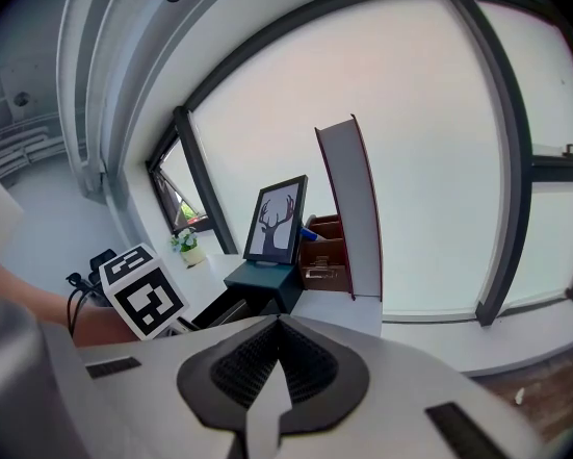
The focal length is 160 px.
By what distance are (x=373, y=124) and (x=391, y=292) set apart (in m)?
0.835

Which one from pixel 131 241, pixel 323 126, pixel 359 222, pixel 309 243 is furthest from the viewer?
pixel 131 241

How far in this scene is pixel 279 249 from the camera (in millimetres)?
322

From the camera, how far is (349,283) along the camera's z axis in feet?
0.799

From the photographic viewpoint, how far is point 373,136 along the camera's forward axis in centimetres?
55.1

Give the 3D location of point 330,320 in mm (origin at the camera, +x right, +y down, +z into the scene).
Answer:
(72, 146, 228)

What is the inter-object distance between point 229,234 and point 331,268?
99.9 centimetres

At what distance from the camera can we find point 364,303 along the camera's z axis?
9.31 inches

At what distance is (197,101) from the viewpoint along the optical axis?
2.649 feet

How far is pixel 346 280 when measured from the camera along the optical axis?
263mm

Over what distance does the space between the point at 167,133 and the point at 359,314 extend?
1.646m

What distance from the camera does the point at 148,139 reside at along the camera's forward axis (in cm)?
98.2

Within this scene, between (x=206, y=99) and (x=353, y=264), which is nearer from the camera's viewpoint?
(x=353, y=264)

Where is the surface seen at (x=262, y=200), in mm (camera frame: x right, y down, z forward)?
(-64, -79, 419)

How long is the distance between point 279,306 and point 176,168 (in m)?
1.668

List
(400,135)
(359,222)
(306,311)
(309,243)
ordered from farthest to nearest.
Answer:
(400,135)
(309,243)
(306,311)
(359,222)

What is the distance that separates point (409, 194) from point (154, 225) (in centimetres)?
209.8

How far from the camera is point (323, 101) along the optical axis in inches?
22.62

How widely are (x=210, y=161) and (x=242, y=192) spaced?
1.138ft

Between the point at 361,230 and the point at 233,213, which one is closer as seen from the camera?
the point at 361,230

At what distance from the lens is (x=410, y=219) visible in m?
0.596

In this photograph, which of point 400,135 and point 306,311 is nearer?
point 306,311

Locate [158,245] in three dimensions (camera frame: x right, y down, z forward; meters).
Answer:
(-1.374, 0.152, 1.391)
